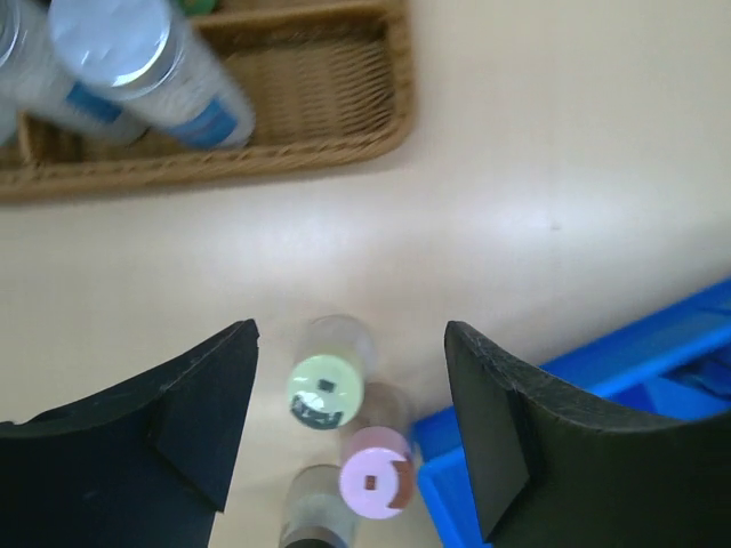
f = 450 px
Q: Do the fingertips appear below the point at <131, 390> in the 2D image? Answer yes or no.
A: No.
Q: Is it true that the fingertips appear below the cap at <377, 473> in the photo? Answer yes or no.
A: No.
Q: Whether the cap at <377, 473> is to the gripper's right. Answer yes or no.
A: yes
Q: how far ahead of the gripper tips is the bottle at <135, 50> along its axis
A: 13.5 cm along the approach axis.
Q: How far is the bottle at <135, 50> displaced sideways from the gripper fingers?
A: About 10.4 cm left.
